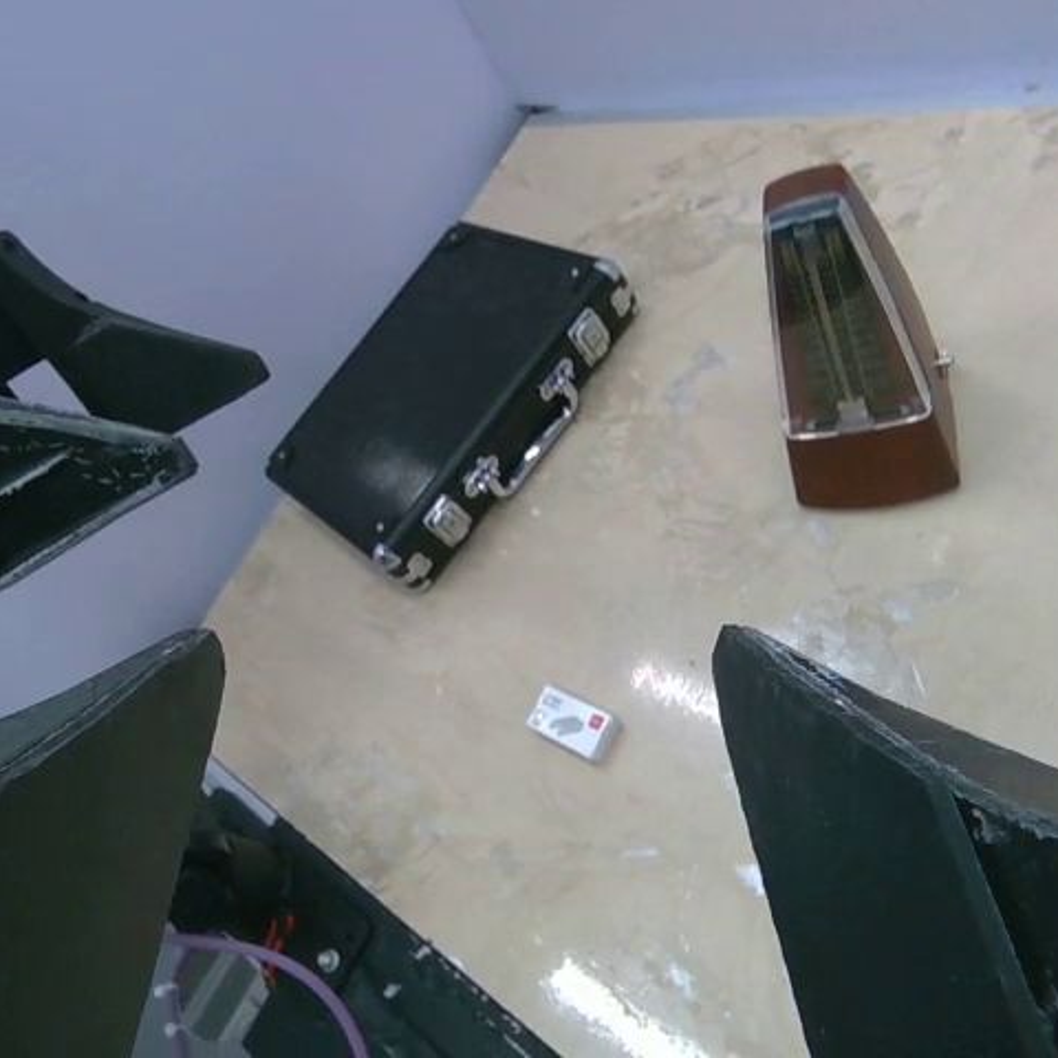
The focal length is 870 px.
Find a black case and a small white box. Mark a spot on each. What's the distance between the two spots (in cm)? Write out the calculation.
Black case: pixel (457, 391), depth: about 68.7 cm
Small white box: pixel (569, 721), depth: about 56.1 cm
Difference in the image plane: about 24.7 cm
Depth difference = 68.7 - 56.1 = 12.6 cm
Distance = sqrt(difference in the image plane^2 + depth difference^2) = sqrt(24.7^2 + 12.6^2) = 27.7 cm
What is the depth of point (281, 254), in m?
0.807
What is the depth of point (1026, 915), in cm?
6.6
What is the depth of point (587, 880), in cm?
51.8
